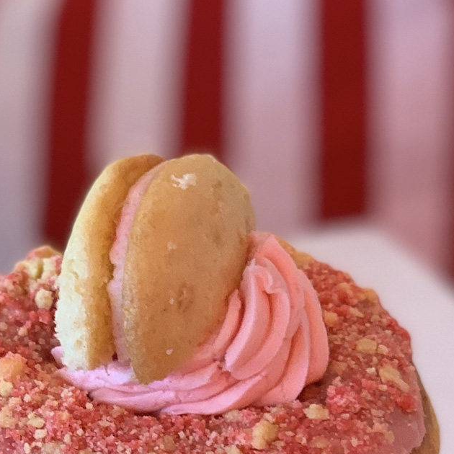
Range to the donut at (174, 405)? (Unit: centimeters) Approximately 24.2 centimeters.
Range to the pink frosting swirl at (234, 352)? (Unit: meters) Approximately 0.238 meters.
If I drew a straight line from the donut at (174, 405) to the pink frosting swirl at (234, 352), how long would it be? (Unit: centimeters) Approximately 1.6 centimeters.
